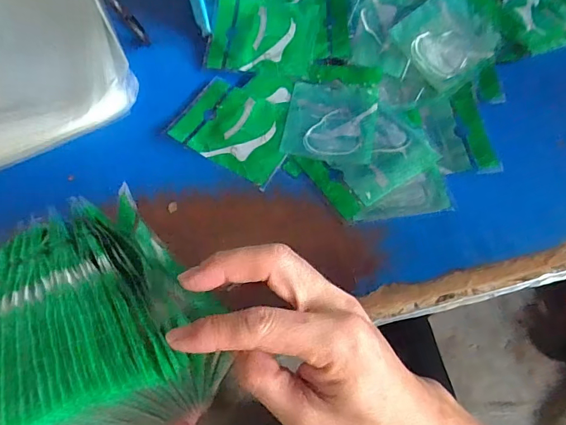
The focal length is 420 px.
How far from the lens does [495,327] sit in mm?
1118

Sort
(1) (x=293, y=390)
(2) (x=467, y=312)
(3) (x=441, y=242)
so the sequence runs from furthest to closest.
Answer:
(2) (x=467, y=312), (3) (x=441, y=242), (1) (x=293, y=390)

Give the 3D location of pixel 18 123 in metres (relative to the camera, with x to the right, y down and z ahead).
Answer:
(-0.309, -0.104, 0.492)

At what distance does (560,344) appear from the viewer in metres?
1.08

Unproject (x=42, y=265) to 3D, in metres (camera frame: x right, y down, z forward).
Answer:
(-0.151, 0.033, 0.265)

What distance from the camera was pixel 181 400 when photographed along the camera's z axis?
0.976ft

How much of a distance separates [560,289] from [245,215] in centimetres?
105.2

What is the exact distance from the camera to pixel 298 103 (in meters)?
0.50

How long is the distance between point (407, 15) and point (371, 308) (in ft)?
1.18

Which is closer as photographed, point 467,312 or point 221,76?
point 221,76

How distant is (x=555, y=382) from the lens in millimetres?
1020

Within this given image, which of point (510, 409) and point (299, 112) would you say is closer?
point (299, 112)

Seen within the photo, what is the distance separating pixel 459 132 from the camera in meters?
0.48

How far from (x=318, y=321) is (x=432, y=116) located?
14.34 inches

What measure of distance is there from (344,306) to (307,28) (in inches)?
16.39

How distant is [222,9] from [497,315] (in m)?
1.03

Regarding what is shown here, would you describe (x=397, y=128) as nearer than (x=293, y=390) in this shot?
No

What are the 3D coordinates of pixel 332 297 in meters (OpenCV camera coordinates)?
(0.026, 0.045, 0.224)

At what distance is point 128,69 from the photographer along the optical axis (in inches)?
20.22

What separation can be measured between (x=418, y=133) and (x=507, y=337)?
33.36 inches

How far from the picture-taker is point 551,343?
3.580 ft

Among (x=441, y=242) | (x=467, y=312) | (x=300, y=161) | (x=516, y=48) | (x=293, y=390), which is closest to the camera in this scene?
(x=293, y=390)

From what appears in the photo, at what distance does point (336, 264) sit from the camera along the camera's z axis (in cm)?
41.0
